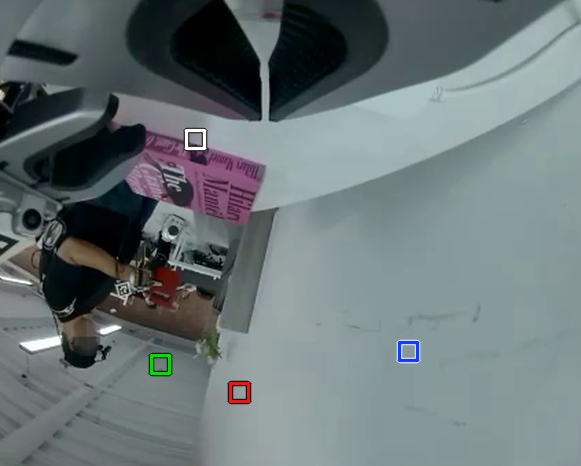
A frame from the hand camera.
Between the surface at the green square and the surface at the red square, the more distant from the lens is the surface at the green square.
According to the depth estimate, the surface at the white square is twenty-four centimetres from the camera.
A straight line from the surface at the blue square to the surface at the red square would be seventy-seven centimetres long.
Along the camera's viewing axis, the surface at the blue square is twenty-one centimetres out.
